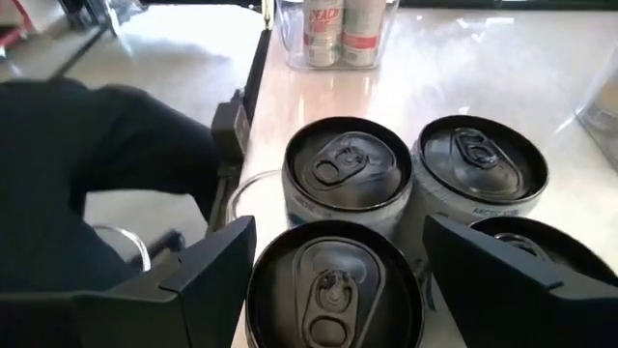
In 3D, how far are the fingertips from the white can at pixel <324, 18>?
0.387 m
